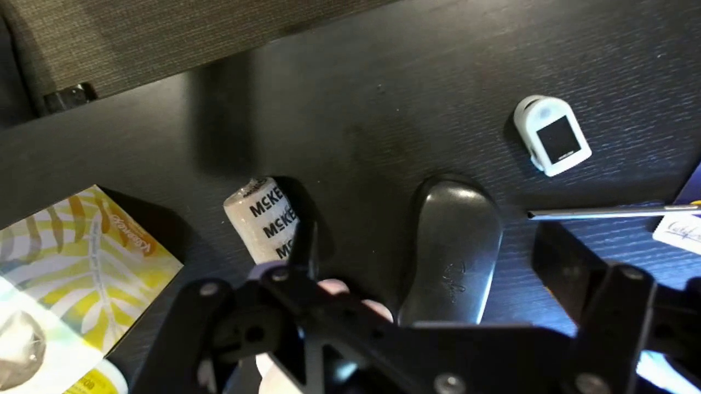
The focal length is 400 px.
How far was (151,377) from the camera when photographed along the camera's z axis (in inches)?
3.09

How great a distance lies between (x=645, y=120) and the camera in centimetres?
33.4

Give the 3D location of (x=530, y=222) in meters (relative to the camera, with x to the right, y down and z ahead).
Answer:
(0.164, 0.022, 0.371)

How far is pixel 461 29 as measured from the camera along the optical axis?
321mm

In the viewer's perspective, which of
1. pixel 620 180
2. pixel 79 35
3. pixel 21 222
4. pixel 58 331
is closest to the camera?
pixel 58 331

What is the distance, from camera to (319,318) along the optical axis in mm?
90

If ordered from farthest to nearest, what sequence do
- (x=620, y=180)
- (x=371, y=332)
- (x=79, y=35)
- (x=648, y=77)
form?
(x=79, y=35), (x=620, y=180), (x=648, y=77), (x=371, y=332)

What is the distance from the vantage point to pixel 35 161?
0.38m

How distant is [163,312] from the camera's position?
0.43 m

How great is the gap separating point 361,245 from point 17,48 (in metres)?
1.26

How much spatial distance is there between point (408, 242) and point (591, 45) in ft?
0.73

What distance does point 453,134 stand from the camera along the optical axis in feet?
1.14

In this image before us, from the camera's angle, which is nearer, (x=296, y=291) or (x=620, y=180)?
(x=296, y=291)

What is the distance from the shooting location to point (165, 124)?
1.176 ft

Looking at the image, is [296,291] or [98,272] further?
[98,272]

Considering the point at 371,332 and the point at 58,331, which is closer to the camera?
the point at 371,332

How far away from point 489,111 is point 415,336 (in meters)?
0.29

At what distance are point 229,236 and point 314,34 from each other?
0.20 m

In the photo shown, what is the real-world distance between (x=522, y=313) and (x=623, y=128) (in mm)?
196

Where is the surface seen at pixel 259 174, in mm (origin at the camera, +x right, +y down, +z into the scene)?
(-86, -22, 369)

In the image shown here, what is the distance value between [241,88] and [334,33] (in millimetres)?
92

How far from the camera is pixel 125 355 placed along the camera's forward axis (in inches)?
17.71

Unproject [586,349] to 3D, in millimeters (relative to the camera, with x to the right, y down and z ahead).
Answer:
(45, 30, 78)
